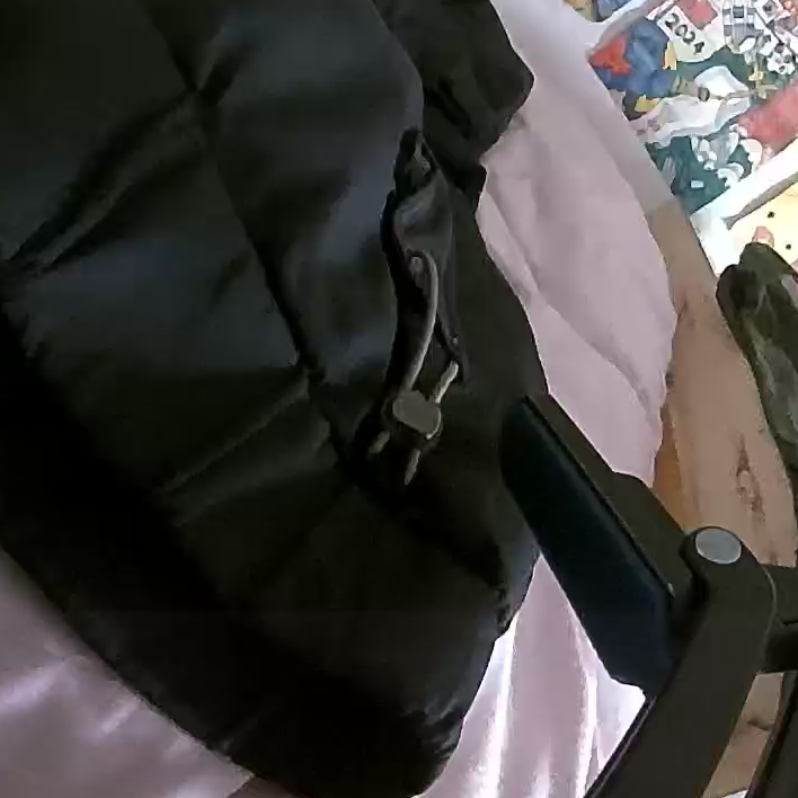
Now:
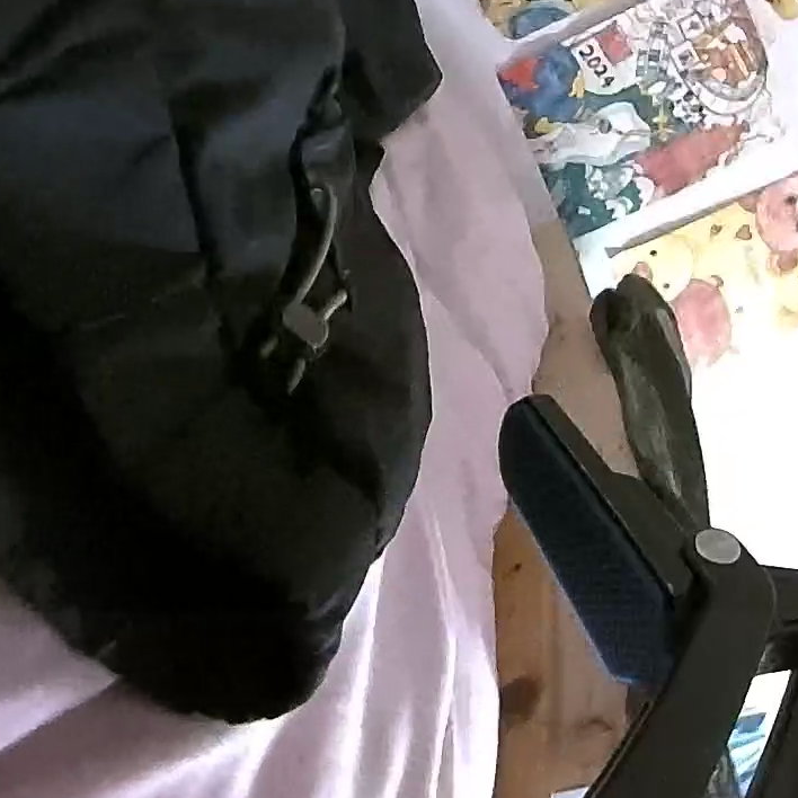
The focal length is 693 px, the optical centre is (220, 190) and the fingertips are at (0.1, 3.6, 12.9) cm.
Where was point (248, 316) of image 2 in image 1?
[357, 416]
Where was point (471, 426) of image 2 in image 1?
[605, 436]
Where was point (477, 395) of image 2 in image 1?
[609, 403]
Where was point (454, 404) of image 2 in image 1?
[587, 416]
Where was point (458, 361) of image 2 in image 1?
[586, 373]
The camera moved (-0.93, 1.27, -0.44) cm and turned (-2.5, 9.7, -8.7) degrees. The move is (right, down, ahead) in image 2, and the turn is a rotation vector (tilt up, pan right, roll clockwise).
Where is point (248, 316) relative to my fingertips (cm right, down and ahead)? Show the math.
Same point in image 1: (357, 416)
Lens distortion: too large to triangulate
Estimated depth ≈ 12.4 cm
Right of the camera = (x - centre x) × depth / focal length = (248 - 220) × 12.4 / 693 = 0.5 cm
Down from the camera = (y - centre y) × depth / focal length = (316 - 190) × 12.4 / 693 = 2.3 cm
Offset = (right, down, depth) - fingertips = (0.5, 2.3, 12.4) - (0.1, 3.6, 12.9) = (0.4, -1.3, -0.5) cm
Between the fingers? maybe
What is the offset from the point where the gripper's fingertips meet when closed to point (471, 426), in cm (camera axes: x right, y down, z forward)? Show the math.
Same point in image 1: (605, 436)
Lens distortion: too large to triangulate
Estimated depth ≈ 30.3 cm
Right of the camera ≈ 12.0 cm
Down from the camera ≈ 11.3 cm
Offset = (right, down, depth) - fingertips = (12.0, 11.3, 30.3) - (0.1, 3.6, 12.9) = (11.9, 7.7, 17.4) cm
Between the fingers? no
